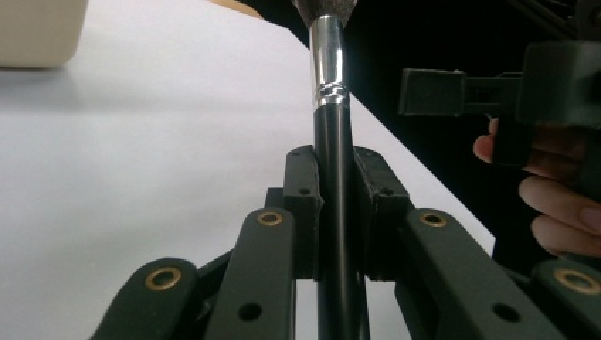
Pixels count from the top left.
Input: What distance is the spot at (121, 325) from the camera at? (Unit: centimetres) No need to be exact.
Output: About 5 centimetres
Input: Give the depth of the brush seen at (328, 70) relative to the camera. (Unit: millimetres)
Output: About 98 millimetres
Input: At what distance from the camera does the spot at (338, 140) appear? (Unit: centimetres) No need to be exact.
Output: About 8 centimetres
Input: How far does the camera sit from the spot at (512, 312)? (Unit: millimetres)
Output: About 47 millimetres
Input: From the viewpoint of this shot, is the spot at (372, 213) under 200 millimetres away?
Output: Yes
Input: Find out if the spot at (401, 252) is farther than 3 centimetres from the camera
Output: Yes
